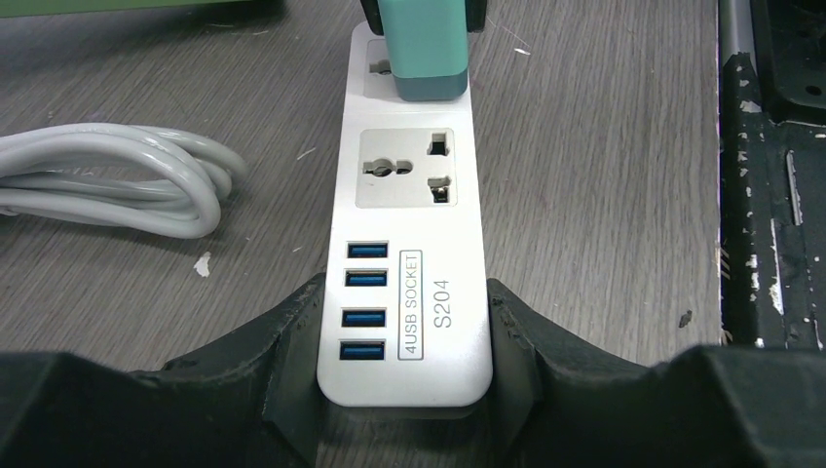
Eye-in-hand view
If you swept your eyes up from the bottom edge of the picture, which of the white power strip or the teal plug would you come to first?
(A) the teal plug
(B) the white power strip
(B) the white power strip
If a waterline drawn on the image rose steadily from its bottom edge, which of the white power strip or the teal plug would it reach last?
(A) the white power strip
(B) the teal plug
(B) the teal plug
